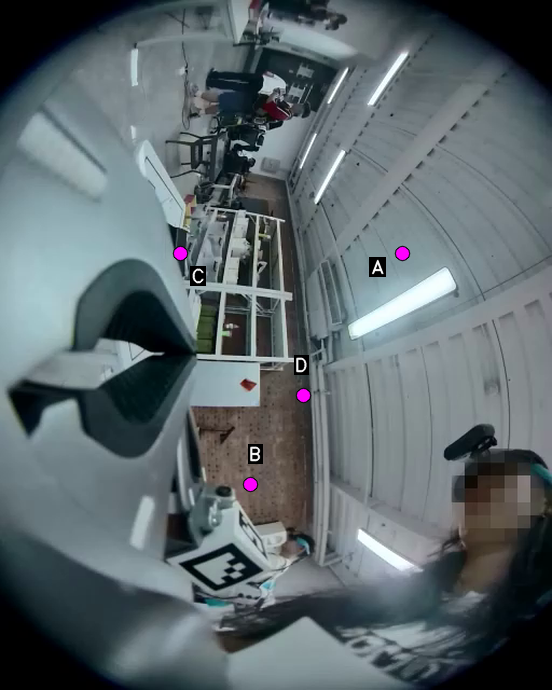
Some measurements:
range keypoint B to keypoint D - 1.72 metres
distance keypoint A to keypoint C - 2.22 metres
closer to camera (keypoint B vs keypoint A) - Keypoint A
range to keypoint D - 2.75 metres
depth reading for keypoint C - 0.69 metres
